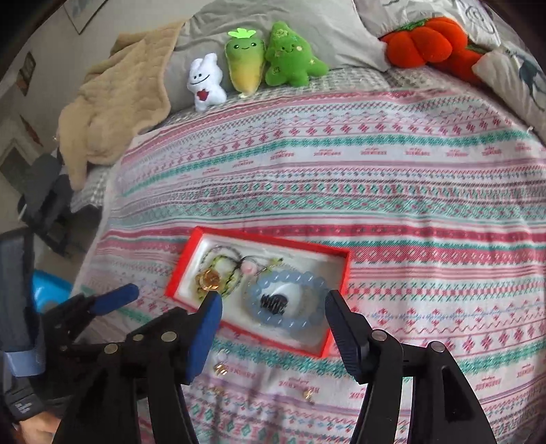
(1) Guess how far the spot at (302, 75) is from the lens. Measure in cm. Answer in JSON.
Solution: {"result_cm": 45.2}
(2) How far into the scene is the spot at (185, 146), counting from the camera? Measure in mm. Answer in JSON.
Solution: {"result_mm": 433}
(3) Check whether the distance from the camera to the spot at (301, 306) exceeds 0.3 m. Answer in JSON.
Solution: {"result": false}
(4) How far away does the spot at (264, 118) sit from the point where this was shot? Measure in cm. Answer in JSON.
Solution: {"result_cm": 36.8}
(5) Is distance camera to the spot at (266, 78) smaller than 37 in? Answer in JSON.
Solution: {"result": true}
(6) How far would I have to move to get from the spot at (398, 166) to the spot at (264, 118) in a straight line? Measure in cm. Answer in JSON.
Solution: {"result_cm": 25.0}
